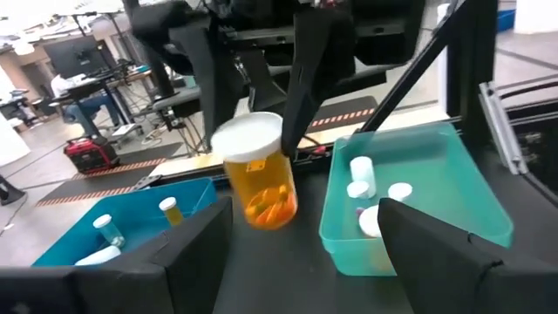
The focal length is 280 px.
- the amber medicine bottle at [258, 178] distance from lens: 15.6 cm
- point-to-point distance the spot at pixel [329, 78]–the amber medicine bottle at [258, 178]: 7.9 cm
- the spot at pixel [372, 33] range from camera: 16.3 cm
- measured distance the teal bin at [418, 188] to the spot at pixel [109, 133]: 408.6 cm
